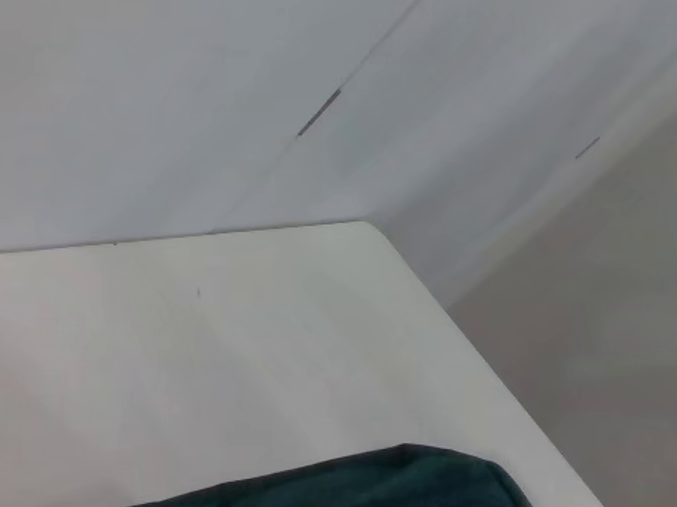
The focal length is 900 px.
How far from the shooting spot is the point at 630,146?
143.0 centimetres

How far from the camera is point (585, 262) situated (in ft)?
5.009

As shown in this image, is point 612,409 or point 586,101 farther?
point 612,409

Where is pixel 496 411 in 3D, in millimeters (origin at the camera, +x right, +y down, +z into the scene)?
(140, 140, 807)

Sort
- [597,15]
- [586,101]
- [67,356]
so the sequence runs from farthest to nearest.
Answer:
[586,101]
[597,15]
[67,356]

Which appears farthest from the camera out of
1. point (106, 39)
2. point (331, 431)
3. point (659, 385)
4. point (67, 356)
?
point (659, 385)

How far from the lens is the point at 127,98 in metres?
0.440

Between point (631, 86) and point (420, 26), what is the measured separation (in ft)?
1.876

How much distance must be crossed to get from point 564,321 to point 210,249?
1.034m

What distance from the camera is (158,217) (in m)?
0.578

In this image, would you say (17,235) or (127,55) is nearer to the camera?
(127,55)

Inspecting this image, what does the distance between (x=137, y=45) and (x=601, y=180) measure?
1195mm

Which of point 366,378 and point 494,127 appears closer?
point 366,378

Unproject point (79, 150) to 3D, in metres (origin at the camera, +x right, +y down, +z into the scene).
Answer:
(-0.129, -0.051, 0.453)

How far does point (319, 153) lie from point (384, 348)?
18.3 cm

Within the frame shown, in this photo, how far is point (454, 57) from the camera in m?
0.649

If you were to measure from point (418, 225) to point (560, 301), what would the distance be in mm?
637

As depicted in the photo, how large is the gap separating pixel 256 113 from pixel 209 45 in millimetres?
93

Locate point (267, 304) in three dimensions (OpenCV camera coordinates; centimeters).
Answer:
(-5.2, 3.7, 65.8)

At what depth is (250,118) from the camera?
1.760 feet

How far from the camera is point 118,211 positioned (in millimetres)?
538

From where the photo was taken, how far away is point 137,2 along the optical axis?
1.263ft

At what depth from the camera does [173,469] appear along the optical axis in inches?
18.93
